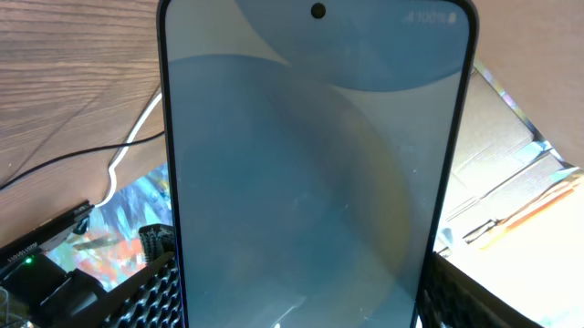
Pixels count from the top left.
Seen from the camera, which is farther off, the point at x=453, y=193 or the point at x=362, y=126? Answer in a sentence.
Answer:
The point at x=453, y=193 is further away.
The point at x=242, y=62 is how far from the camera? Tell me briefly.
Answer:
About 7.3 cm.
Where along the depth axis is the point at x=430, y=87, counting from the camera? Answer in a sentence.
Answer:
It's 7.2 cm away.
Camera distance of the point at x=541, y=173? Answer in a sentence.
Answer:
I'd estimate 82.1 cm.
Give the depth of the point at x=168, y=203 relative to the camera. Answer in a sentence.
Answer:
The point at x=168, y=203 sits about 110.2 cm away.
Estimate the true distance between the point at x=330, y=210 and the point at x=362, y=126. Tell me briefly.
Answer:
Estimated: 2.5 cm.
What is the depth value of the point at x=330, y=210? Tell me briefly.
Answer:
Estimated at 8.4 cm.
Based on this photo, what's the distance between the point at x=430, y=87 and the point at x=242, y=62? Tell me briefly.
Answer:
Somewhere around 4.6 cm.
